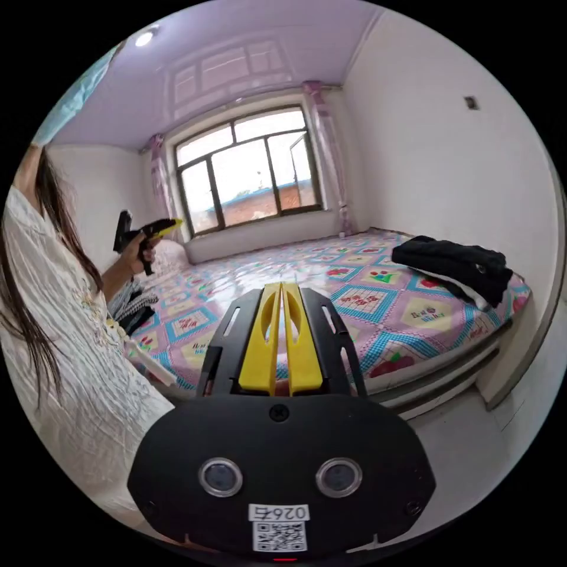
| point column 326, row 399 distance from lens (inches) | 2 |
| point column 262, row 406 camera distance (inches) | 2 |
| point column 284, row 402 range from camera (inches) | 2 |
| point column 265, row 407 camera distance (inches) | 2 |
